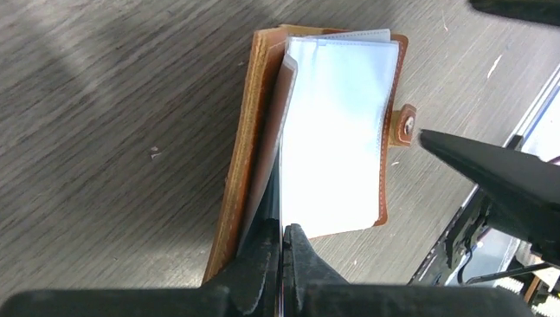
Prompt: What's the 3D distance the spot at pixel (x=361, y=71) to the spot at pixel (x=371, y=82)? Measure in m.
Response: It's about 0.009 m.

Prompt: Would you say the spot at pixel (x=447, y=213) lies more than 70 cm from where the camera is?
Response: No

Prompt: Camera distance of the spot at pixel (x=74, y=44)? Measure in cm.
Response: About 10.0 cm.

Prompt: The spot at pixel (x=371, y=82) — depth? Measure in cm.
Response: It's 17.0 cm away.

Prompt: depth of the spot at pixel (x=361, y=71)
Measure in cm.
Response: 16.4 cm.

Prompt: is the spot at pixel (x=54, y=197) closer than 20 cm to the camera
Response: Yes

